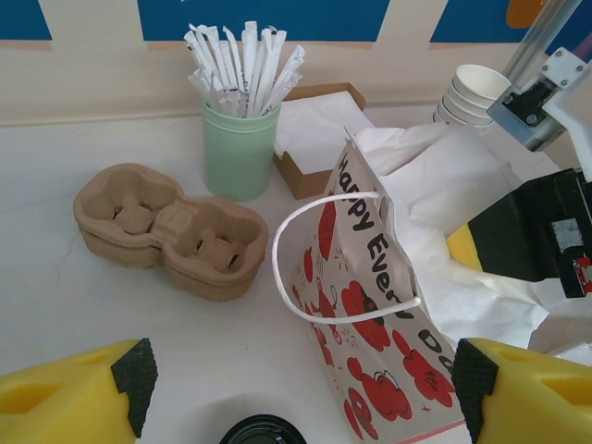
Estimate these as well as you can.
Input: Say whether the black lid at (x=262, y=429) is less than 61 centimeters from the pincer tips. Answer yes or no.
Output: Yes
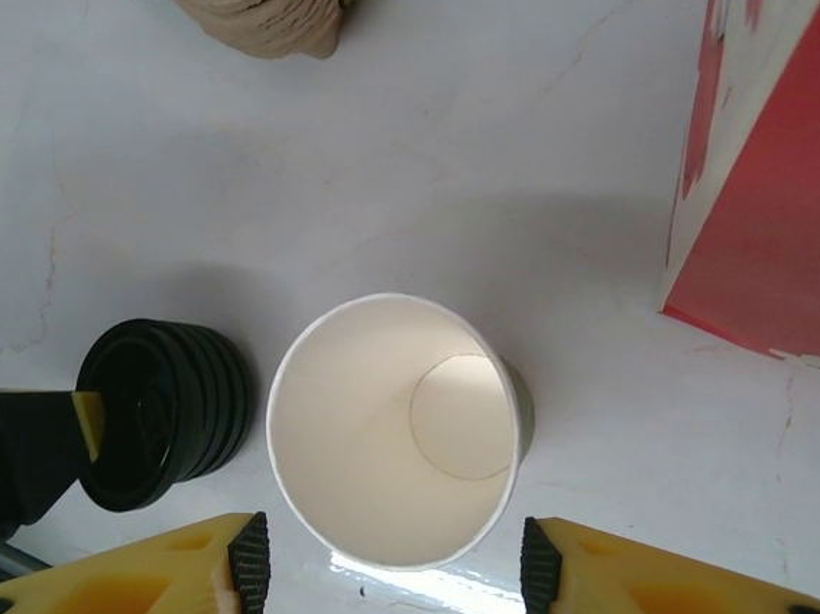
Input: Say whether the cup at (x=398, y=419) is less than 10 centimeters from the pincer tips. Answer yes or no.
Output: No
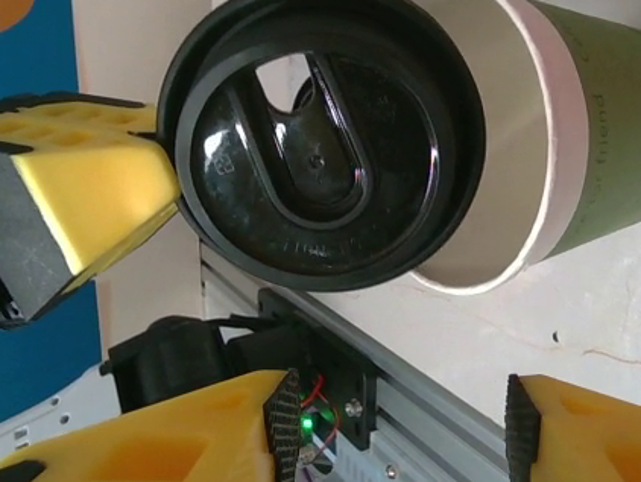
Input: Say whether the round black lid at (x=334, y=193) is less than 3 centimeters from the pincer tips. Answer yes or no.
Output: No
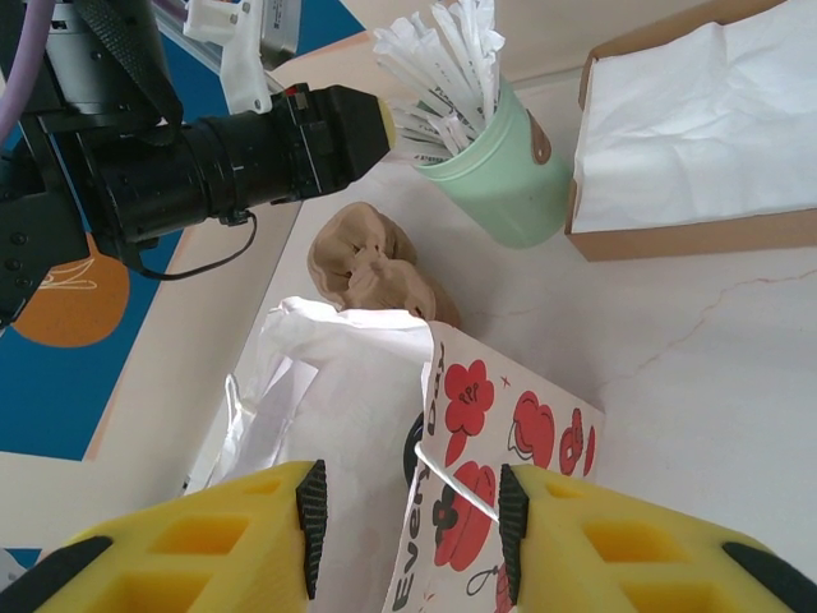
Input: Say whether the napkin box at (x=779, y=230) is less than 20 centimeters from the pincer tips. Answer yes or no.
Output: No
